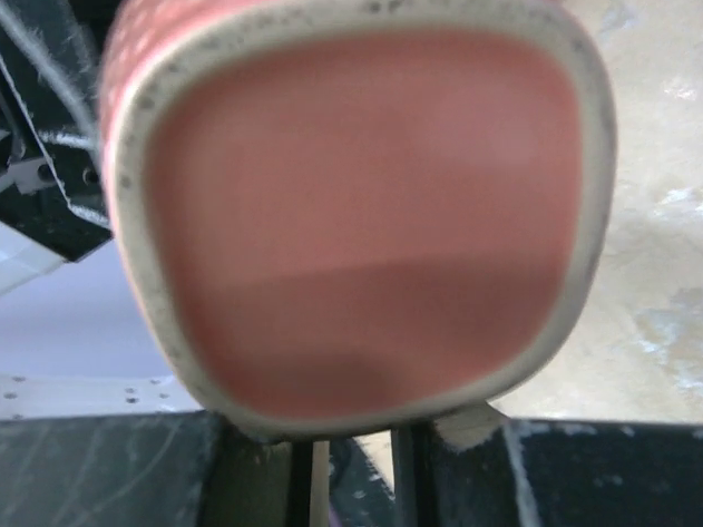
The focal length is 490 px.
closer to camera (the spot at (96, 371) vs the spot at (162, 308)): spot at (162, 308)
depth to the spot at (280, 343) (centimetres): 7.3
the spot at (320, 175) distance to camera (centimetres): 6.7
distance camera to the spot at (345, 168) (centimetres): 6.7
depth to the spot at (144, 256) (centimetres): 6.6
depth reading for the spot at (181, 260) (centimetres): 6.8
